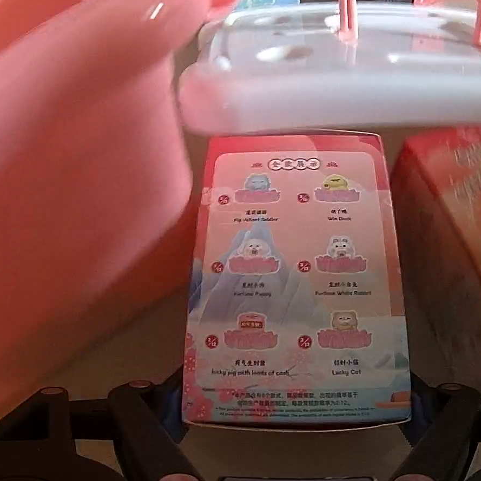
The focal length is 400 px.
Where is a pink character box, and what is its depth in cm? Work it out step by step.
Pixel: (298, 276)
Edges: (191, 279), (401, 279)
Size in pixels = 401 - 191 = 210 px
Actual size ≈ 6.5 cm
Depth = focal length * actual size / size in pixels = 400 * 6.5 / 210 = 12.4 cm
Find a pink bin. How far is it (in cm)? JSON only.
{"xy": [14, 162], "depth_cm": 6.7}
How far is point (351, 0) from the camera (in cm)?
19.1
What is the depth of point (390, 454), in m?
0.175
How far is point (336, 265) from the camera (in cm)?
12.3
